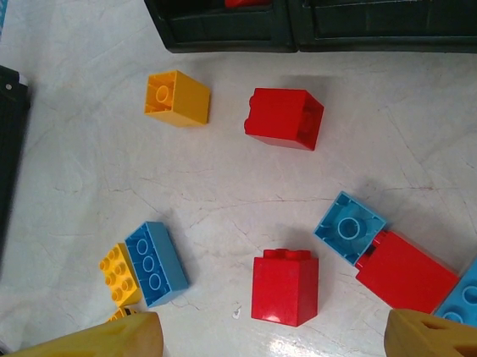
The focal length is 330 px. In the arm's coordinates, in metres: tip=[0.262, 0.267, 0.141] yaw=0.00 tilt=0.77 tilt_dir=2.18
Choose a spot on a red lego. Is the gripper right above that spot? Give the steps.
Red lego: pixel (285, 287)
Going straight down, the gripper lands at: (372, 287)
Error right in the picture: about -0.044 m
Error up in the picture: about 0.001 m
Picture right, in the arm's axes = (cos(yaw), sin(yaw)) = (cos(0.00), sin(0.00)) = (1.000, 0.000)
Picture up, in the arm's axes = (-sin(yaw), cos(yaw)) = (0.000, 1.000)
Move = error right * picture right + error up * picture up = -0.044 * (1.000, 0.000) + 0.001 * (0.000, 1.000) = (-0.044, 0.001) m
Target = tip + move = (0.262, 0.267) + (-0.044, 0.001) = (0.218, 0.268) m
Distance to move = sqrt((-0.044)^2 + 0.001^2) = 0.044 m
Lined up (within 0.02 m)? 0.044 >= 0.02, so no
